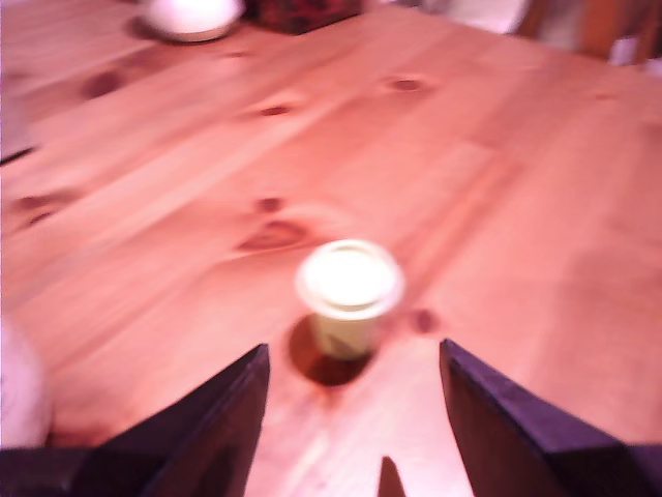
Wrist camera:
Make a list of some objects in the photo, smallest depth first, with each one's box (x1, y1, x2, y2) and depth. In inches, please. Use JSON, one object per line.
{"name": "white round object", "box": [0, 322, 52, 449], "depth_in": 5.8}
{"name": "white cup", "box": [296, 239, 404, 360], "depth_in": 6.7}
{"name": "white round object", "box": [306, 247, 394, 310], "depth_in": 6.8}

